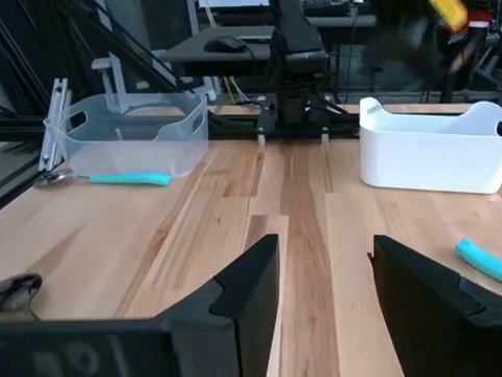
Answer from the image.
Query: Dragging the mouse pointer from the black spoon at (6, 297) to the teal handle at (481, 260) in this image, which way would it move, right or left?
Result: right
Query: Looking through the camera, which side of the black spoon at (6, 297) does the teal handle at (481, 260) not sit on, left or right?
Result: left
